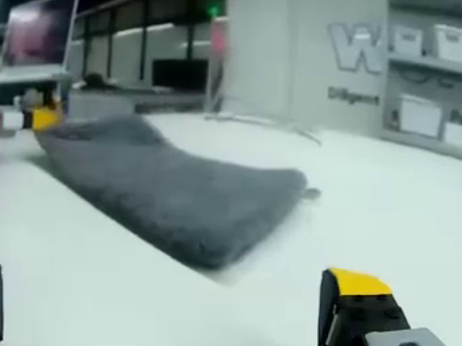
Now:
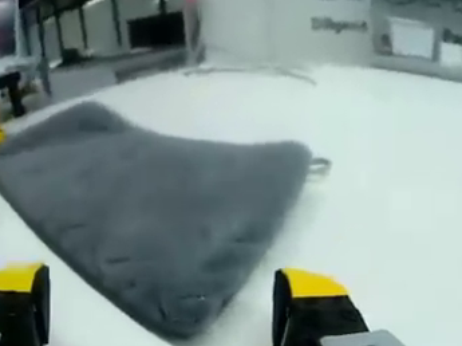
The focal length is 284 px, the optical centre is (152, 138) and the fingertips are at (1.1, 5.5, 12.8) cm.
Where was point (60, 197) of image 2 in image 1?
[112, 176]
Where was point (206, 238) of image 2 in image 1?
[227, 214]
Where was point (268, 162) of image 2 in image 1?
[273, 180]
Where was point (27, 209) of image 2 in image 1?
[85, 182]
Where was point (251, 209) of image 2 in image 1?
[260, 202]
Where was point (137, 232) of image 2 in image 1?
[176, 206]
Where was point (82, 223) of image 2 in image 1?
[135, 193]
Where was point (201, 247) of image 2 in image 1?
[223, 218]
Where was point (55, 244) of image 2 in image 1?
[112, 206]
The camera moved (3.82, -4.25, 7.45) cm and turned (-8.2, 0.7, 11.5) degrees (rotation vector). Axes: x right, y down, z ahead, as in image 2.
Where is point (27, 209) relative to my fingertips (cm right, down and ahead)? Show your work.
Match in image 1: (85, 182)
Lens distortion: too large to triangulate
Depth ≈ 22.1 cm
Right of the camera ≈ -10.7 cm
Down from the camera ≈ 6.1 cm
Offset = (right, down, depth) − fingertips = (-10.7, 6.1, 22.1) − (1.1, 5.5, 12.8) = (-11.8, 0.6, 9.3) cm
Between the fingers? no
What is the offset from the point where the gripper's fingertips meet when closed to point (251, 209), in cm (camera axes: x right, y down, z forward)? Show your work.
Match in image 1: (260, 202)
Lens distortion: small
With the camera's turn undone = (260, 202) rotated by (8.2, -0.7, -11.5) degrees = (261, 139)
Parallax in y = 139 − 209 = -70 px
Pixels from centre = 139 − 138 = 1 px
Depth = (focal length × move down − pixels from centre × move ahead) ÷ parallax = (284 × (-4.25) − 1 × 7.45) ÷ (-70) = (-1207 − 7.45) ÷ (-70) = -1214.45 ÷ (-70) = 17.3 cm
Right of the camera ≈ 6.5 cm
Down from the camera ≈ 4.6 cm
Offset = (right, down, depth) − fingertips = (6.5, 4.6, 17.3) − (1.1, 5.5, 12.8) = (5.4, -0.9, 4.5) cm
Between the fingers? no
